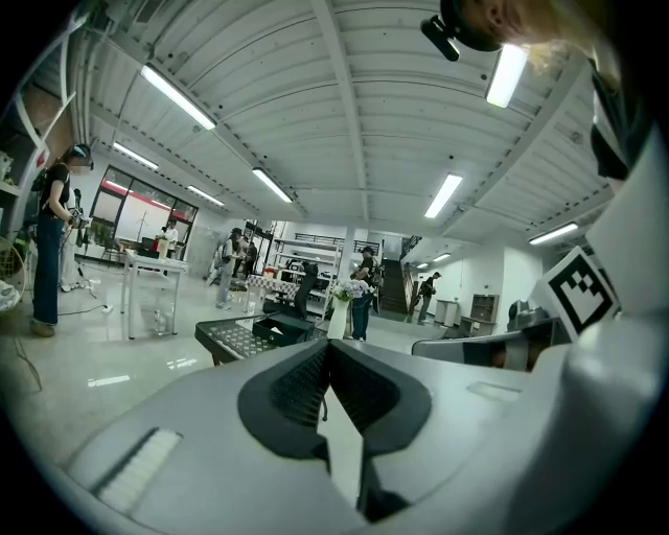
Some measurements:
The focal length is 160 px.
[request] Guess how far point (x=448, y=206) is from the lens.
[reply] 263 cm
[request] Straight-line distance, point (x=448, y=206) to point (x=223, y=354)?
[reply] 385 cm
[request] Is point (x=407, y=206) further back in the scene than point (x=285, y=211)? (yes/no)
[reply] no
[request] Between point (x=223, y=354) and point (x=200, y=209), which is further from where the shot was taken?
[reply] point (x=200, y=209)
